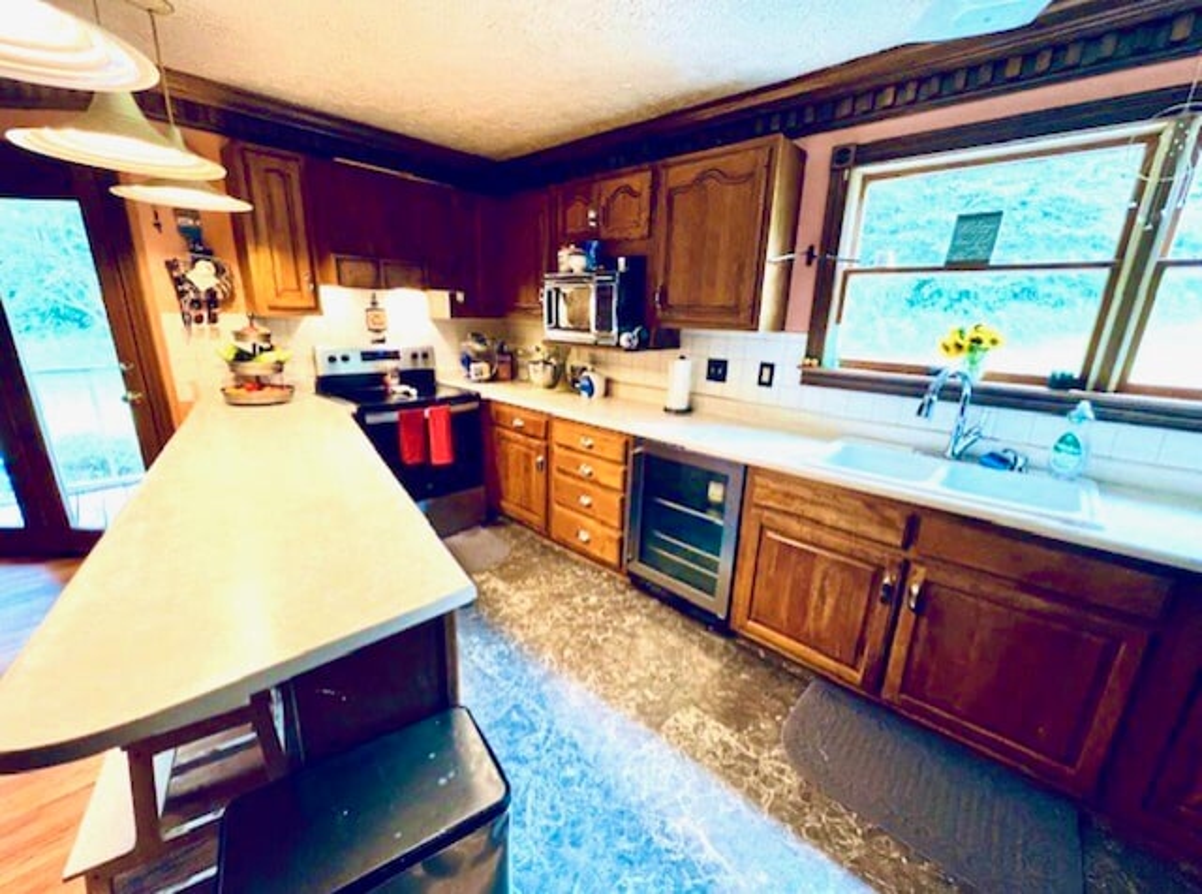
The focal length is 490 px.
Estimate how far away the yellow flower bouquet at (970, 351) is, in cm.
187.2
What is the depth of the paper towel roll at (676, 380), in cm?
272.1
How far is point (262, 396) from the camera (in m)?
2.518
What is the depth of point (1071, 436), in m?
1.751
